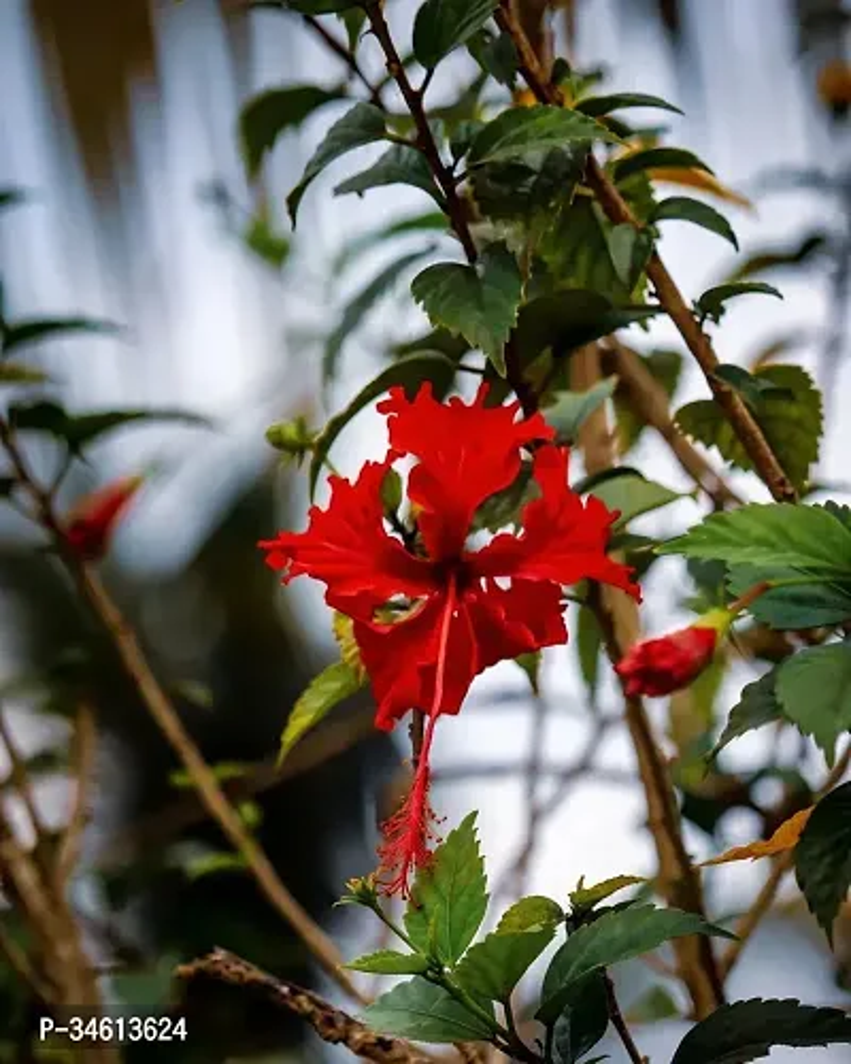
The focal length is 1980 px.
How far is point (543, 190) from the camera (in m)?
0.510
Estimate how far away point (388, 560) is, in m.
0.478
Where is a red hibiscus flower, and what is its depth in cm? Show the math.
Position in the image: (443, 571)
Edge pixels: (388, 890), (486, 388)
Apparent span = sqrt((486 - 388)^2 + (890 - 388)^2) = 511 px
Real span ≈ 12.2 cm
Depth = focal length * real span / apparent span = 1980 * 12.2 / 511 = 47.3 cm
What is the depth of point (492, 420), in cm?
46.8
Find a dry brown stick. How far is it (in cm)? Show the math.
Position in the image: (641, 735)
Edge pixels: (577, 352), (705, 1016)
Apparent span = sqrt((705 - 577)^2 + (1016 - 352)^2) = 676 px
Real span ≈ 20.2 cm
Depth = focal length * real span / apparent span = 1980 * 20.2 / 676 = 59.2 cm
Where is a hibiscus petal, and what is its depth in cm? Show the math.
Position in the image: (456, 458)
Edge pixels: (437, 558), (484, 384)
Apparent span = sqrt((484 - 437)^2 + (558 - 384)^2) = 180 px
Real span ≈ 4.3 cm
Depth = focal length * real span / apparent span = 1980 * 4.3 / 180 = 47.3 cm
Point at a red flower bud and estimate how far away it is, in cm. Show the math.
Position in the image: (673, 656)
Edge pixels: (624, 686), (732, 616)
Apparent span = sqrt((732 - 624)^2 + (686 - 616)^2) = 129 px
Real span ≈ 3.3 cm
Depth = focal length * real span / apparent span = 1980 * 3.3 / 129 = 50.7 cm
